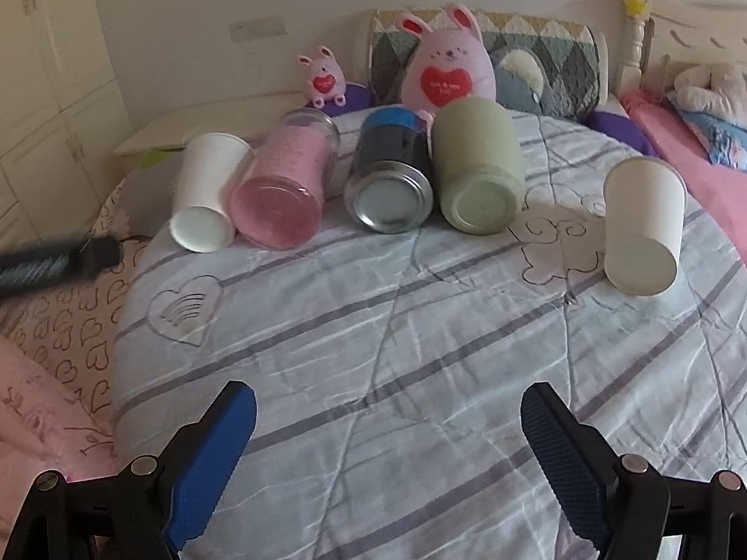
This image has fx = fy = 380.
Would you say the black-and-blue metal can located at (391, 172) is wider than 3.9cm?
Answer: Yep.
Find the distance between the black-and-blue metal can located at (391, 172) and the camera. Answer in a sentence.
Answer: Seen from the camera, the black-and-blue metal can located at (391, 172) lies at a depth of 24.6cm.
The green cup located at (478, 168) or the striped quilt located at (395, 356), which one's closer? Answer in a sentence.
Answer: When the striped quilt located at (395, 356) and the green cup located at (478, 168) are compared by distance to the camera, the closer is the striped quilt.
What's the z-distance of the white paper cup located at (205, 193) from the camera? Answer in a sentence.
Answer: From the lens, the white paper cup located at (205, 193) is about 25.4cm away.
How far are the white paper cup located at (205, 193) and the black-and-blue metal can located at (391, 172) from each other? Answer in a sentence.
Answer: Between the white paper cup located at (205, 193) and the black-and-blue metal can located at (391, 172), the distance is 13.7cm.
